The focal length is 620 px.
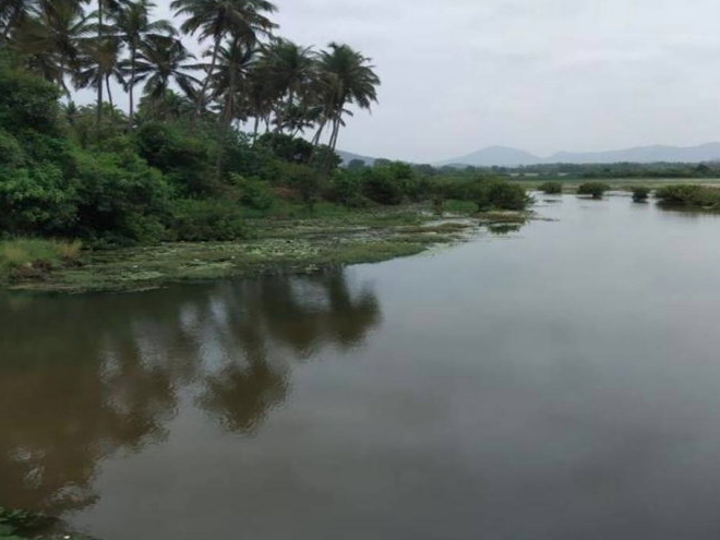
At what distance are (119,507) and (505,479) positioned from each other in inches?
128

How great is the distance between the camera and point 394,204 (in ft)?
132

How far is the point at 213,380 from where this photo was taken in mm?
8224

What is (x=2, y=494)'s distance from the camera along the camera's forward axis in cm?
542

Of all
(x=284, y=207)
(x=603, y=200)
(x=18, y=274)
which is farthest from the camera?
(x=603, y=200)

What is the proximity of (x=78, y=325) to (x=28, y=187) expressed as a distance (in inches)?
257

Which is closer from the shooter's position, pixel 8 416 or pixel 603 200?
pixel 8 416

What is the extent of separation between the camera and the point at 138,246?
65.8ft

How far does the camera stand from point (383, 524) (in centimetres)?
483

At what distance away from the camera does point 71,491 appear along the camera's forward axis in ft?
18.0

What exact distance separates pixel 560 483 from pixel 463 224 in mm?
23433

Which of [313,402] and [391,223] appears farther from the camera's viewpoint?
[391,223]

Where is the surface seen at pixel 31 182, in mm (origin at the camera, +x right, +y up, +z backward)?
(-8074, 2157, -15974)

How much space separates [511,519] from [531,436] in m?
1.55

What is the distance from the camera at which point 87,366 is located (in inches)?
353

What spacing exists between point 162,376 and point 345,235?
621 inches

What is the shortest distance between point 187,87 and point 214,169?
6445 millimetres

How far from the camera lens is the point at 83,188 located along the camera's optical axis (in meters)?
18.4

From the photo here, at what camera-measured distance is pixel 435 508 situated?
5011 mm

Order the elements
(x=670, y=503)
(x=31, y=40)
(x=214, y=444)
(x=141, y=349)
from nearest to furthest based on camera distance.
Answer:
(x=670, y=503) < (x=214, y=444) < (x=141, y=349) < (x=31, y=40)

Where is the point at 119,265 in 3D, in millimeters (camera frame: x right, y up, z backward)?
(-6058, 112, -16202)

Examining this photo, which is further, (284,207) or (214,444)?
(284,207)

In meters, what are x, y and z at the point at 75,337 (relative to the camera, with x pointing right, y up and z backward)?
(-4.55, -1.09, -10.37)
